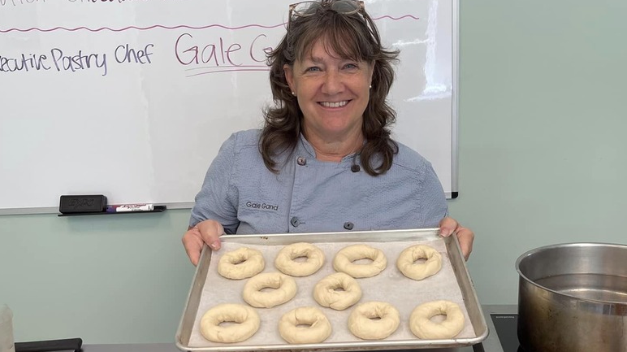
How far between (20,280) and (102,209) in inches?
20.7

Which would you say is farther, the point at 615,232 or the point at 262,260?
the point at 615,232

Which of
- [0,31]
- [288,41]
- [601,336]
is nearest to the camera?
[601,336]

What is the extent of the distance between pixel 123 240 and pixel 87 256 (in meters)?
0.17

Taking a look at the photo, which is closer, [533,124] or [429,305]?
[429,305]

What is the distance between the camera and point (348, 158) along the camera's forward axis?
5.33 ft

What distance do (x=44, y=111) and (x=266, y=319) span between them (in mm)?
1366

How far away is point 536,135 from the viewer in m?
2.08

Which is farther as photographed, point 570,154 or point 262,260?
point 570,154

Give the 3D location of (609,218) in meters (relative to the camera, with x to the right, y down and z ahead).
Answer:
(1.20, 0.17, 2.15)

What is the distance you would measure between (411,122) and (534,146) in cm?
50

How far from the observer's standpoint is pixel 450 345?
3.44 ft

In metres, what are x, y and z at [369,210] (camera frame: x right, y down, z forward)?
(0.17, 0.10, 1.60)

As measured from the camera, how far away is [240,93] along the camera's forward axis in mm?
2051

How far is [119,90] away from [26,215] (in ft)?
2.16

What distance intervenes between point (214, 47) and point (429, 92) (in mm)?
836

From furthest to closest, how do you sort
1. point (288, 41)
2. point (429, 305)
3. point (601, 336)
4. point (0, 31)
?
point (0, 31) → point (288, 41) → point (429, 305) → point (601, 336)

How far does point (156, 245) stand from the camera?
2.21 meters

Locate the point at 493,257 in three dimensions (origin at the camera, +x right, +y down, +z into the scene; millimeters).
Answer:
(750, 339, 2217)

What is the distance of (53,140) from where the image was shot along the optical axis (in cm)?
208

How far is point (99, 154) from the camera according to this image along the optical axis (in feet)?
6.86

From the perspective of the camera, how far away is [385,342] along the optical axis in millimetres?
1040

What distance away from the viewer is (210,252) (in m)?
1.46
